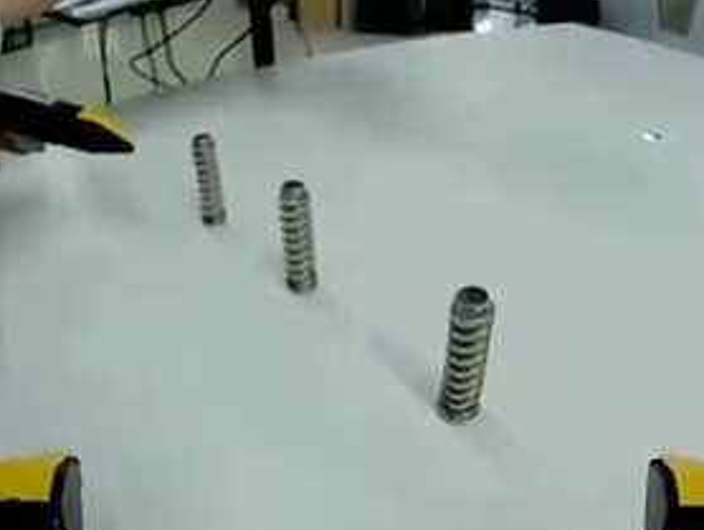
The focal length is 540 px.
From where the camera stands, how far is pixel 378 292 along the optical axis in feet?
0.913

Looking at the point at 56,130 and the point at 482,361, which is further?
the point at 56,130

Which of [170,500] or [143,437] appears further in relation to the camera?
[143,437]

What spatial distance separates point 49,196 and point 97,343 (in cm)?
21.9

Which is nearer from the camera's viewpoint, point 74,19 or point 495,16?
point 74,19

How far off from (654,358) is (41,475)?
0.245 meters

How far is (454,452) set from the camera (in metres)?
0.191

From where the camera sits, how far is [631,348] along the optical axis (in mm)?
230

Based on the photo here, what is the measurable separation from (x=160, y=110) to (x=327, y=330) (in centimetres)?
44.7

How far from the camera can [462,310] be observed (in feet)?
0.582

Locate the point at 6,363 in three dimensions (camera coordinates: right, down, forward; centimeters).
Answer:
(-17.7, 5.3, 23.3)

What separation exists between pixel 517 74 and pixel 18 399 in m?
0.677

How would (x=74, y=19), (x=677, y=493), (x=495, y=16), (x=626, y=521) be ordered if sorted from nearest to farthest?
1. (x=677, y=493)
2. (x=626, y=521)
3. (x=74, y=19)
4. (x=495, y=16)

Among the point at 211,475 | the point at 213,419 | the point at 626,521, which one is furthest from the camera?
the point at 213,419

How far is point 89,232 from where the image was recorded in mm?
346

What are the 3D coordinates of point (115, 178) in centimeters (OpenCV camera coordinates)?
(-20.2, -7.2, 42.3)

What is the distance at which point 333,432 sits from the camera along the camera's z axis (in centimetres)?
20.3

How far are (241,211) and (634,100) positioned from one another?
519mm

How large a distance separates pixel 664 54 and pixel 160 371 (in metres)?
1.065

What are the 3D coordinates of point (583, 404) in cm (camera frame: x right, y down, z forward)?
(9.7, 5.9, 20.5)

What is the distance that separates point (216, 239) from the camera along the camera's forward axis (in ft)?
1.080

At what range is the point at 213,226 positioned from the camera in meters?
0.344

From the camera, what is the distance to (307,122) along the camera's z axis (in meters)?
0.514
